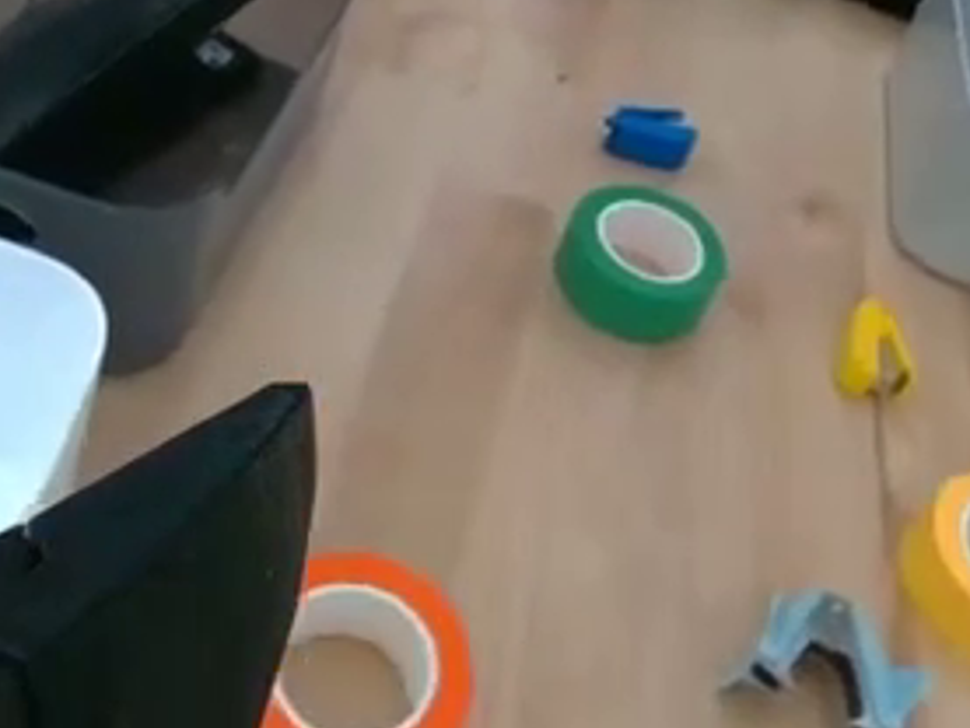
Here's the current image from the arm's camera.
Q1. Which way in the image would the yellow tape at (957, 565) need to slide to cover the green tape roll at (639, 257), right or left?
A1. left

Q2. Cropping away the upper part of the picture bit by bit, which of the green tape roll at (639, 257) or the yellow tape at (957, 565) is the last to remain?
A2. the yellow tape

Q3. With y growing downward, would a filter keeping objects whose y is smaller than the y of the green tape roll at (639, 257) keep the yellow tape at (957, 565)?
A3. no

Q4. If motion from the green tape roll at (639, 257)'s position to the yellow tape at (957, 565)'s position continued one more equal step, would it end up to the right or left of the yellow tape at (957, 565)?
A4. right

